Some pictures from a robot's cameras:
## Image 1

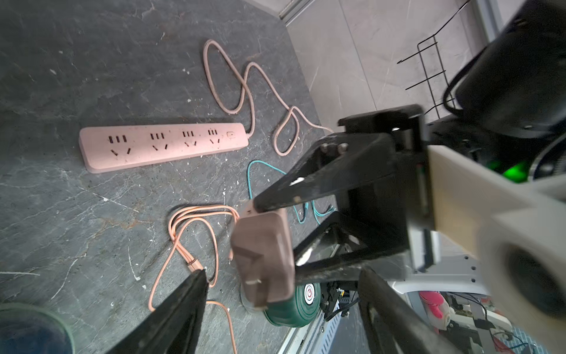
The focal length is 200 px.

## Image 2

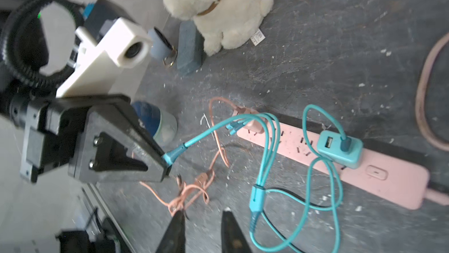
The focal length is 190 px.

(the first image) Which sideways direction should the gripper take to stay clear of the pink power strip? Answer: right
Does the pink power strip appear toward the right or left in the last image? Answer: right
